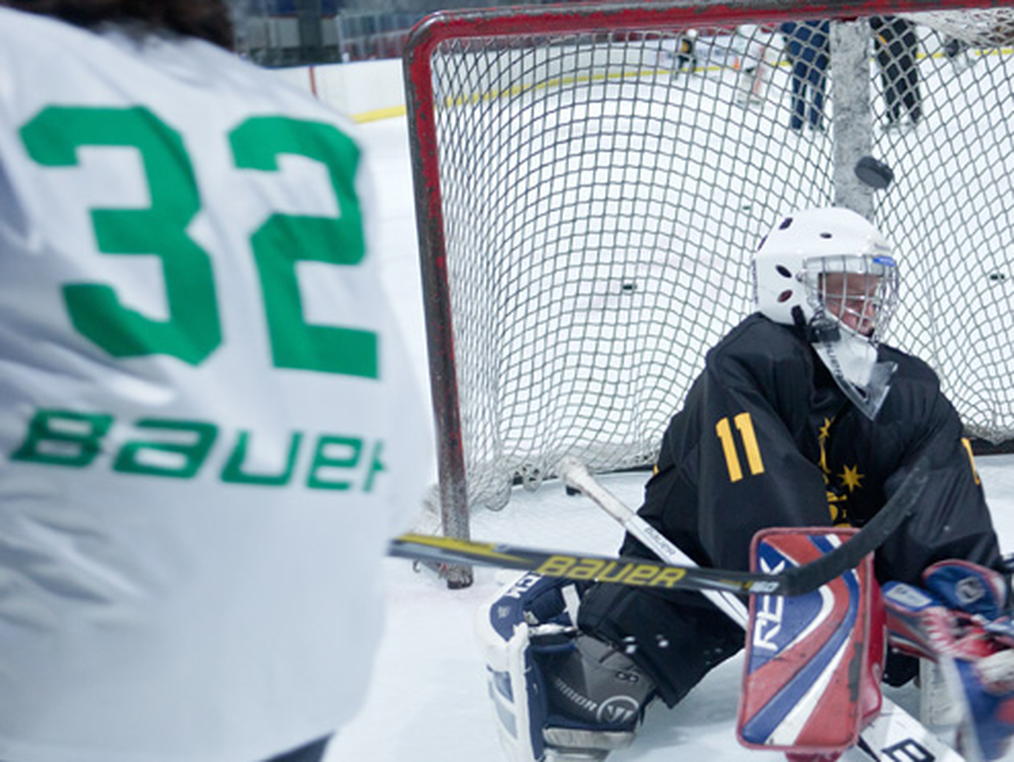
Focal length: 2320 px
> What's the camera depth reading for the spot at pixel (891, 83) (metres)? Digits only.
5.44
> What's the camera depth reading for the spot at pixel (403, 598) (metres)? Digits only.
4.75
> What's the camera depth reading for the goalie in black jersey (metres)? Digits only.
3.84
